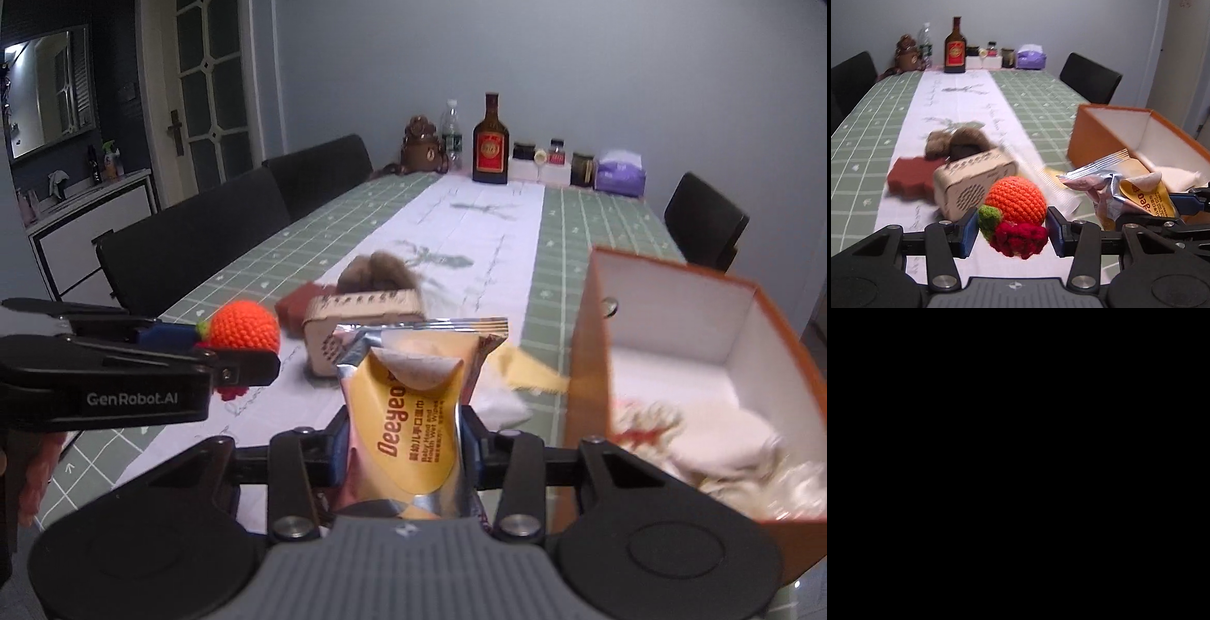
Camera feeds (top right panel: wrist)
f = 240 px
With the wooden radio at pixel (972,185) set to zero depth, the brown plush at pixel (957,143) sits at 6.6 cm.
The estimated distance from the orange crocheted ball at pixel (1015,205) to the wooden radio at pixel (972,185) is 17.5 cm.
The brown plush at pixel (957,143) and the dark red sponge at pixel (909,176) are 9.2 cm apart.
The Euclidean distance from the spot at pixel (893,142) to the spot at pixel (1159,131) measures 59.9 cm.
